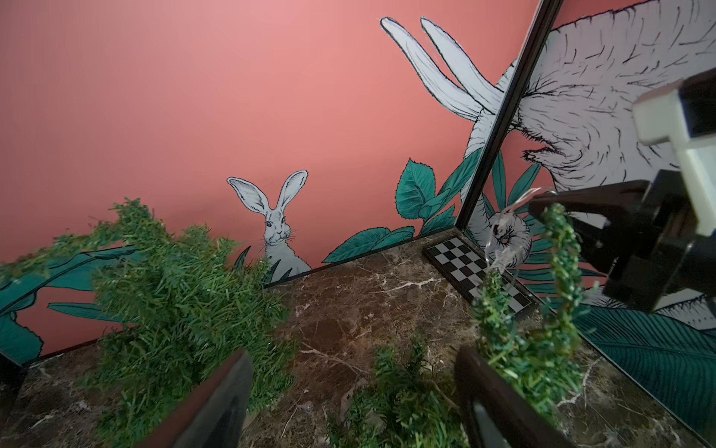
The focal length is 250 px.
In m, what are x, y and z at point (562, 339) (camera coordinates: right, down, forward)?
(0.105, 0.057, 0.124)

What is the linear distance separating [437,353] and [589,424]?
28.4cm

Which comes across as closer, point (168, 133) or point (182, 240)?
point (182, 240)

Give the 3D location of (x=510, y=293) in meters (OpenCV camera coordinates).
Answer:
(0.421, 0.188, 0.663)

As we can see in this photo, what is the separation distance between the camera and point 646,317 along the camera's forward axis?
0.55 meters

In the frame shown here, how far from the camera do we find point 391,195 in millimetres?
730

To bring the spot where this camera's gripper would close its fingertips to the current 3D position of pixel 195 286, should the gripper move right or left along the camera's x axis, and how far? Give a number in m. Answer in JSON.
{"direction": "left", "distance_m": 0.159}

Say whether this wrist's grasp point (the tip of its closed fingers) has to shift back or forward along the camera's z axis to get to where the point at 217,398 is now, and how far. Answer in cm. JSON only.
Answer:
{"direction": "back", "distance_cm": 2.2}

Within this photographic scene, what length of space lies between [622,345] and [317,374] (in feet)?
2.37

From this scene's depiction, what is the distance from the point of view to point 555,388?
5.31 inches

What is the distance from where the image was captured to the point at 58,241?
18.3 cm

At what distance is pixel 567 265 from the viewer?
0.416ft

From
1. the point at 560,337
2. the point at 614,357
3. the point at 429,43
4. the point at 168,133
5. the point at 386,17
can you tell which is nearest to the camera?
the point at 560,337

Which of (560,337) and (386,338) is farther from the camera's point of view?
(386,338)

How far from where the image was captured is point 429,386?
224mm

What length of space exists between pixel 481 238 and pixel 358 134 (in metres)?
0.61

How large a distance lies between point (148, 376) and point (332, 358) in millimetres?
338

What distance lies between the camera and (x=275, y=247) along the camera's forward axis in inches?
25.05

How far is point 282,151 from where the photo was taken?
520 mm

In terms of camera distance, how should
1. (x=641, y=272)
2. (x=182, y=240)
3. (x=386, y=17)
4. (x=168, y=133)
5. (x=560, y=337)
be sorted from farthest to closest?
(x=386, y=17), (x=168, y=133), (x=182, y=240), (x=641, y=272), (x=560, y=337)

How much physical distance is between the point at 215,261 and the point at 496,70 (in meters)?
0.77

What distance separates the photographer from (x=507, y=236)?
810 millimetres

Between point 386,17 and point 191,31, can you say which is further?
point 386,17

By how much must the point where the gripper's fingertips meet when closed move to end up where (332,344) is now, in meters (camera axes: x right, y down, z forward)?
(-0.043, 0.212, 0.457)

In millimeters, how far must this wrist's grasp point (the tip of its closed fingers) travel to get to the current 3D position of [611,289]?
223

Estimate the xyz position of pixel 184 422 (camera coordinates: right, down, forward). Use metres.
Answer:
(-0.042, 0.048, 0.062)

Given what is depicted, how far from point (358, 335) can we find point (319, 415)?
0.16 metres
